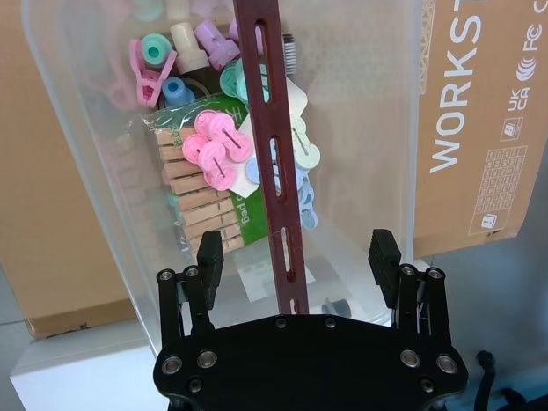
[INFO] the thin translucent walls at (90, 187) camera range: 0.175m
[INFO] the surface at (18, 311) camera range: 0.355m
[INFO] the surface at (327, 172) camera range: 0.382m
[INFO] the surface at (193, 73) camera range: 0.299m
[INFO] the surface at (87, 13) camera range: 0.259m
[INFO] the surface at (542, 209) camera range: 1.282m
